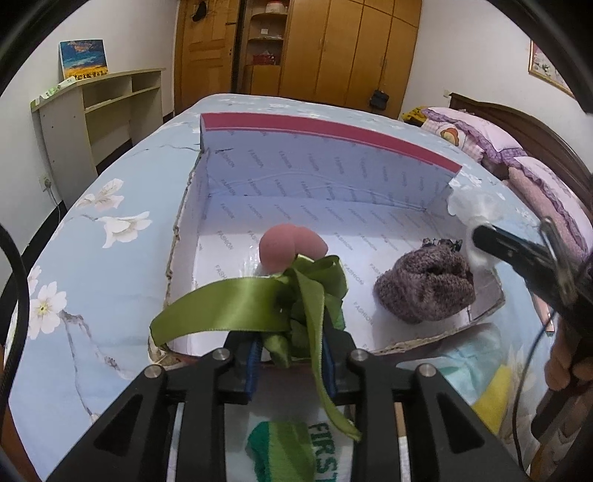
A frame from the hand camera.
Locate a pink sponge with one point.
[291, 247]
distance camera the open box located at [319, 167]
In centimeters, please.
About 20.3cm.
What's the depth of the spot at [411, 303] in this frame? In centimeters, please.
About 13.4cm.
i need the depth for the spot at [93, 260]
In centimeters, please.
About 15.1cm.
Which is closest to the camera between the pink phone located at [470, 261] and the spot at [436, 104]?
I can't spot any pink phone.
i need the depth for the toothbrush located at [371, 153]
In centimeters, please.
I can't answer that: there isn't a toothbrush in the photo.
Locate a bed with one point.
[93, 260]
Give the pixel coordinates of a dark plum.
This photo doesn't show any dark plum.
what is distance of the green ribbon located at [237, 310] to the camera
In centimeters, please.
About 9.2cm.
